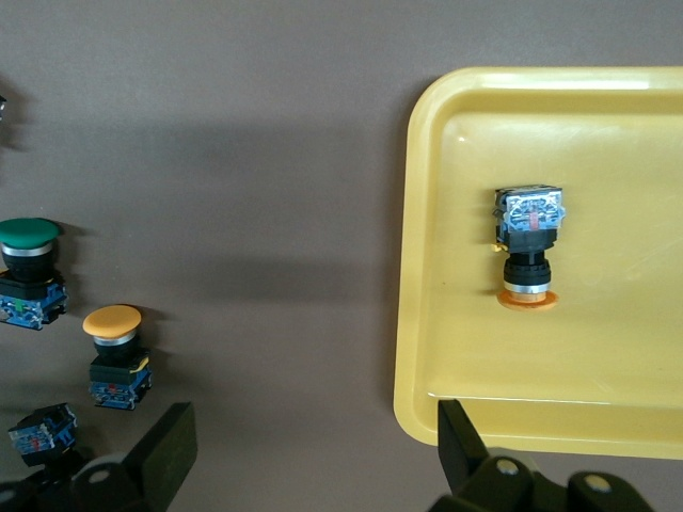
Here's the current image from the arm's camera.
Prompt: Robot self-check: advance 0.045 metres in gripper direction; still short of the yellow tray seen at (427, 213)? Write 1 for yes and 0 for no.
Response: 1

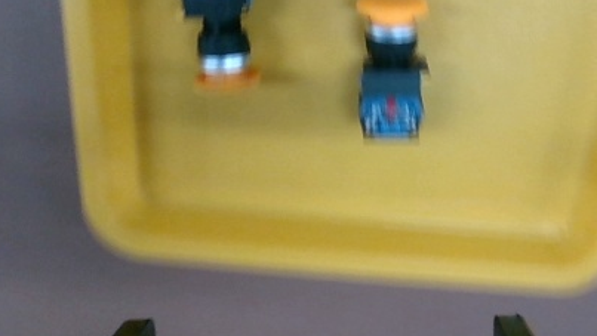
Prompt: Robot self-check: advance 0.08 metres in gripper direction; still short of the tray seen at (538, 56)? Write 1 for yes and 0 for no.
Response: 1

